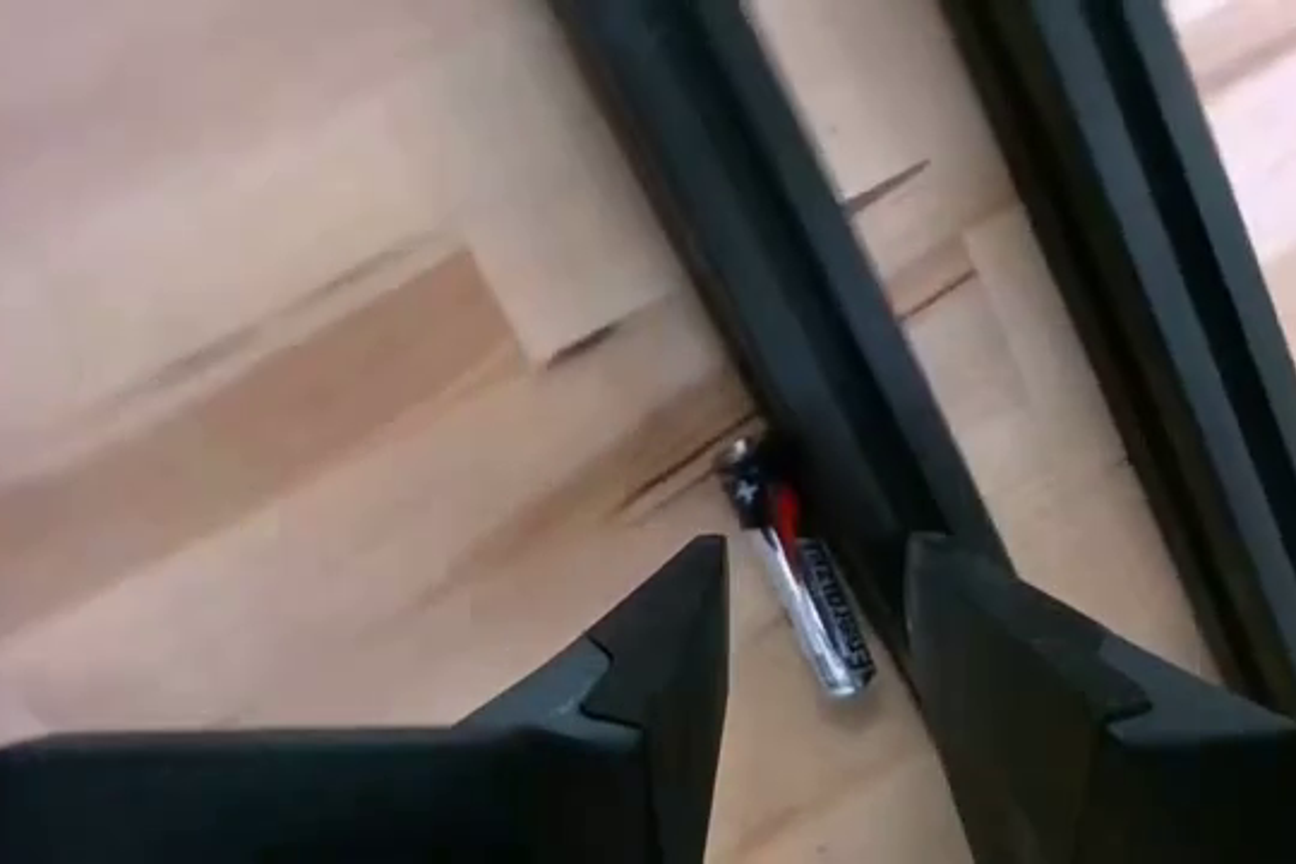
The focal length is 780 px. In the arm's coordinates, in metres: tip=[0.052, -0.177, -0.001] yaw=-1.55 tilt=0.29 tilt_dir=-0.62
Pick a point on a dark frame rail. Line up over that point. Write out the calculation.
Dark frame rail: at (788, 361)
Going straight down, the gripper lands at: (804, 539)
Error right in the image ≈ -0.004 m
Error up in the image ≈ 0.028 m
Image right, in the arm's axes = (cos(yaw), sin(yaw)) = (cos(-1.55), sin(-1.55)) = (0.021, -1.000)
Image up, in the arm's axes = (-sin(yaw), cos(yaw)) = (1.000, 0.021)
Move = error right · image right + error up · image up = -0.004 · (0.021, -1.000) + 0.028 · (1.000, 0.021) = (0.028, 0.005) m
Target = tip + move = (0.052, -0.177) + (0.028, 0.005) = (0.080, -0.172) m
Distance to move = √(0.028² + 0.005²) = 0.028 m
Lined up before moving (within 0.02 m)? 0.028 ≥ 0.02, so no
